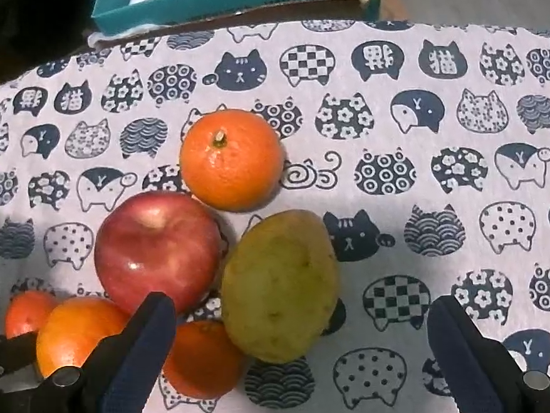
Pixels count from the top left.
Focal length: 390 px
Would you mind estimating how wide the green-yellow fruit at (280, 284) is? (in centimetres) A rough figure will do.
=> 6cm
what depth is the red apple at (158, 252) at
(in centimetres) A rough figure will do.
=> 18cm
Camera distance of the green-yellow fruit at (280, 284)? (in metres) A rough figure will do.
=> 0.17m
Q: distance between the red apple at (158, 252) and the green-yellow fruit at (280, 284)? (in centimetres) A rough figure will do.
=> 6cm
